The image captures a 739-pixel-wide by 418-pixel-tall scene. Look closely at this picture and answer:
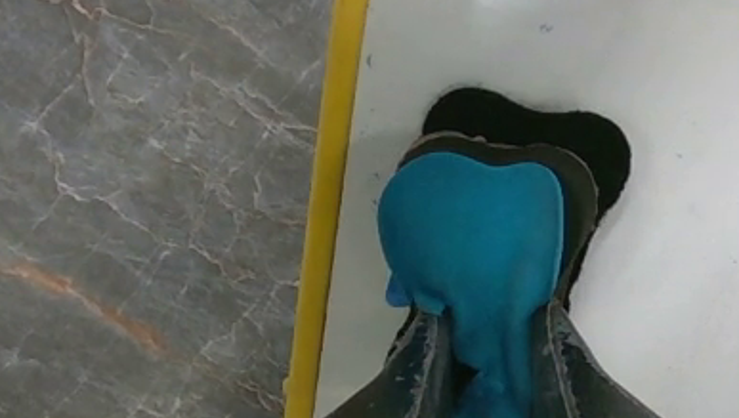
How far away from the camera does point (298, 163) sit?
11.88 inches

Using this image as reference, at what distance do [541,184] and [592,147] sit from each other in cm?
2.6

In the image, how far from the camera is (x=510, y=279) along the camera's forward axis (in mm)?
135

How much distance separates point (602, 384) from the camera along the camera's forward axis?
0.331 ft

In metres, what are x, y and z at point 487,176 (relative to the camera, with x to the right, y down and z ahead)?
(0.020, -0.005, 0.136)

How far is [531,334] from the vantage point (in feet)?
0.436

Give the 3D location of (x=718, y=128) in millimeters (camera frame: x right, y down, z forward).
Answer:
(69, -16, 156)

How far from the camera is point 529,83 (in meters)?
0.155

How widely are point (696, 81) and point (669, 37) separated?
0.010 m

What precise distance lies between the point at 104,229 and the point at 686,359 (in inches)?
7.60

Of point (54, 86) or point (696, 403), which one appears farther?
point (54, 86)

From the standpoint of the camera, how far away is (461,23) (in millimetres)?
152

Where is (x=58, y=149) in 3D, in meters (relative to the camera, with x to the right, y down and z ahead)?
(-0.101, -0.019, 0.296)

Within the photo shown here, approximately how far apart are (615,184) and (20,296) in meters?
0.197

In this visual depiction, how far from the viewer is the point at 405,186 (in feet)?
0.454

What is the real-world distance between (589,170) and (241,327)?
16.1 cm

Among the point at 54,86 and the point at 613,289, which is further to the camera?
the point at 54,86

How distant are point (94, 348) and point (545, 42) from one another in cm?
18.2

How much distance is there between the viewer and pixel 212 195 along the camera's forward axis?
0.966ft

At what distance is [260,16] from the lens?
1.063ft
